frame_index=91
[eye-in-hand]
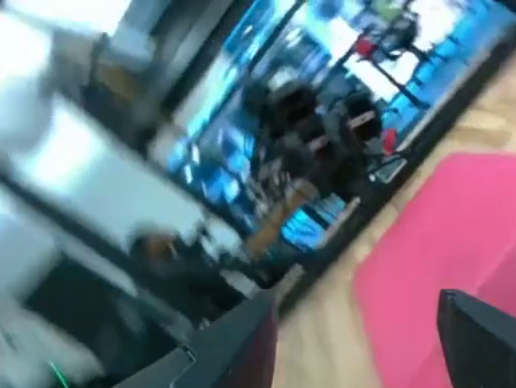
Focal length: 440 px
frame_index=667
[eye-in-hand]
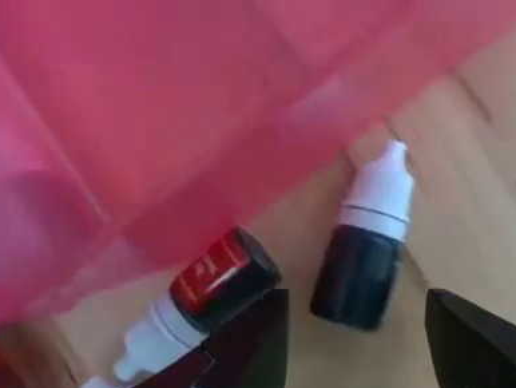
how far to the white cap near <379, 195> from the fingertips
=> 1.2 inches.
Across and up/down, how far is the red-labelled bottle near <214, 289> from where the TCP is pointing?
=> 1.5 inches left; 0.3 inches up.
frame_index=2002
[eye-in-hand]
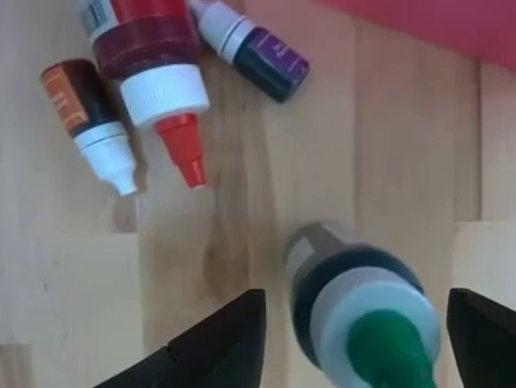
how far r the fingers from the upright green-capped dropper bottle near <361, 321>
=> 0.7 inches.
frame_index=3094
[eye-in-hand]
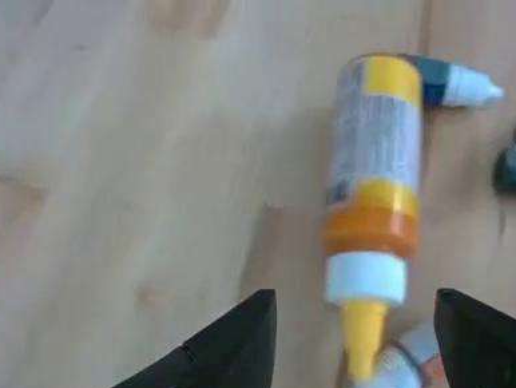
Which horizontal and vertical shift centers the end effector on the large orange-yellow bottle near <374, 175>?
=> 0.3 inches right; 1.0 inches up.
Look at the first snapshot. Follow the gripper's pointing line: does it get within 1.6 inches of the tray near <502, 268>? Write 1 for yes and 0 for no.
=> 0
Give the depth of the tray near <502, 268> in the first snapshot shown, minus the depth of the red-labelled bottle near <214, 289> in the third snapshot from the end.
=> 5.2 inches.
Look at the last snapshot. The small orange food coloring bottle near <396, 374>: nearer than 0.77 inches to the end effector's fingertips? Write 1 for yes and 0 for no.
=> 0
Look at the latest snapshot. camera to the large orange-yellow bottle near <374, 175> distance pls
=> 6.0 inches.
